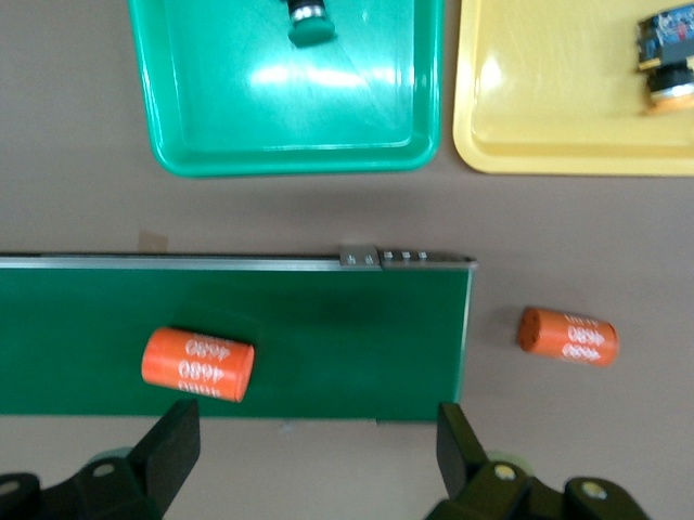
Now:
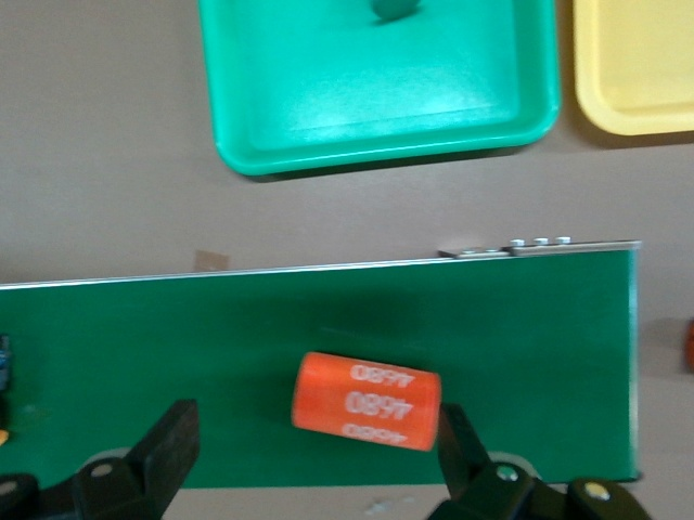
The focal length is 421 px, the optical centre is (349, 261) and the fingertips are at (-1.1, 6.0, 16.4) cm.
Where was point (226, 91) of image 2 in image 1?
[160, 100]
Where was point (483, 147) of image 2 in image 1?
[376, 169]
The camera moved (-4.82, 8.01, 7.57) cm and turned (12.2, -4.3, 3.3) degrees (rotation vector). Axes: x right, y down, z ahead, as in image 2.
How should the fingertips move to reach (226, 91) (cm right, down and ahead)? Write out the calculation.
Match in image 1: (160, 100)
Lens distortion: small
Without the rotation = (160, 100) rotated by (-12.2, 4.3, -3.3) degrees = (200, 209)
Shift in y = 209 - 91 = 118 px
Pixels from centre = 209 - 261 = -52 px
Depth = (focal length · move down - pixels from centre · move ahead) / shift = (421 · 8.01 - (-52) · 7.57) / 118 = (3372.21 - (-393.64)) / 118 = 3765.85 / 118 = 31.9 cm
Right of the camera ≈ -9.5 cm
Down from the camera ≈ -13.0 cm
Offset = (right, down, depth) - fingertips = (-9.5, -13.0, 31.9) - (-1.1, 6.0, 16.4) = (-8.4, -19.0, 15.5) cm
Would closing now pinch that exact spot? no
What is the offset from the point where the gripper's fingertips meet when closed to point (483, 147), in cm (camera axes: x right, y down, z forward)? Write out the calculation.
Match in image 1: (376, 169)
Lens distortion: small
Without the rotation = (376, 169) rotated by (-12.2, 4.3, -3.3) degrees = (404, 257)
Shift in y = 257 - 147 = 110 px
Pixels from centre = 257 - 261 = -4 px
Depth = (focal length · move down - pixels from centre · move ahead) / shift = (421 · 8.01 - (-4) · 7.57) / 110 = (3372.21 - (-30.28)) / 110 = 3402.49 / 110 = 30.9 cm
Right of the camera = (x - centre x) · depth / focal length = (483 - 349) · 30.9 / 421 = 9.8 cm
Down from the camera = (y - centre y) · depth / focal length = (147 - 261) · 30.9 / 421 = -8.4 cm
Offset = (right, down, depth) - fingertips = (9.8, -8.4, 30.9) - (-1.1, 6.0, 16.4) = (10.9, -14.4, 14.5) cm
Would closing now pinch that exact spot? no
